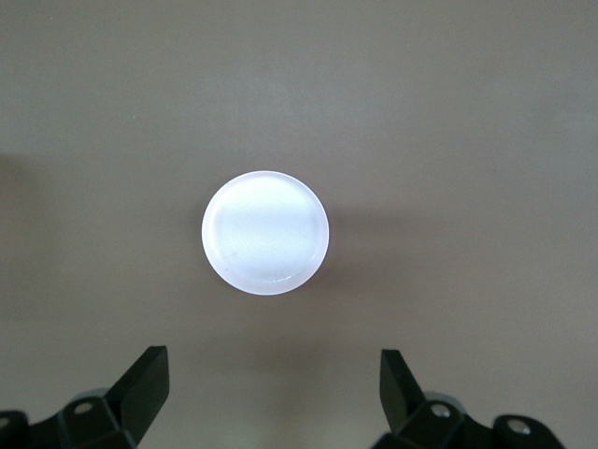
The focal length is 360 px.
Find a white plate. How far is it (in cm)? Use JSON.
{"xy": [264, 226], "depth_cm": 54.5}
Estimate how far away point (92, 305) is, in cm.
56.5
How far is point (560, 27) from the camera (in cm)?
50.1
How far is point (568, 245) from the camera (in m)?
0.56
